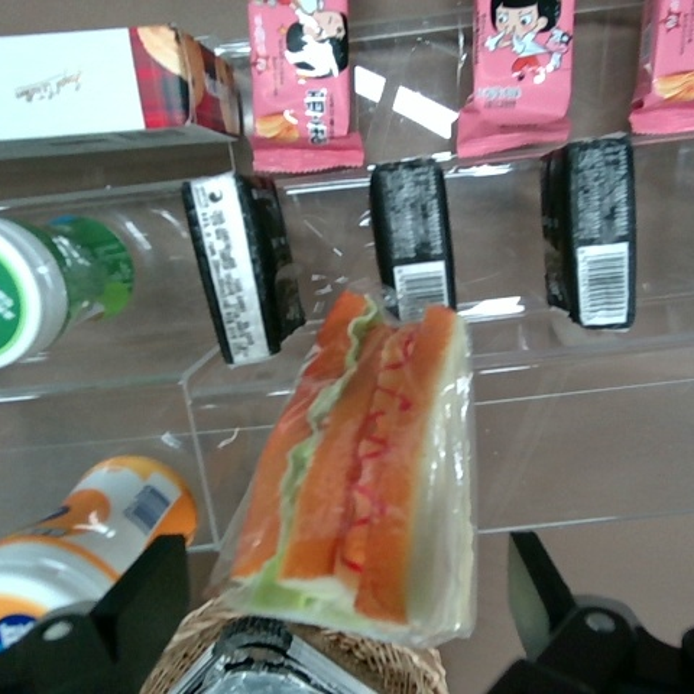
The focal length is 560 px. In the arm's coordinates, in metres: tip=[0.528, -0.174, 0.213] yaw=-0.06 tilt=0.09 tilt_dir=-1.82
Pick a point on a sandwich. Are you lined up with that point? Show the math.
Sandwich: at (366, 464)
Spot straight below the gripper: (353, 539)
Error right in the picture: about 0.006 m
Error up in the picture: about 0.024 m
Picture right, in the arm's axes = (cos(yaw), sin(yaw)) = (cos(-0.06), sin(-0.06)) = (0.998, -0.060)
Picture up, in the arm's axes = (-sin(yaw), cos(yaw)) = (0.060, 0.998)
Move = error right * picture right + error up * picture up = 0.006 * (0.998, -0.060) + 0.024 * (0.060, 0.998) = (0.007, 0.024) m
New position = tip + move = (0.528, -0.174) + (0.007, 0.024) = (0.535, -0.150) m
Length of the move = sqrt(0.007^2 + 0.024^2) = 0.025 m
Lined up (within 0.02 m)? 0.025 >= 0.02, so no
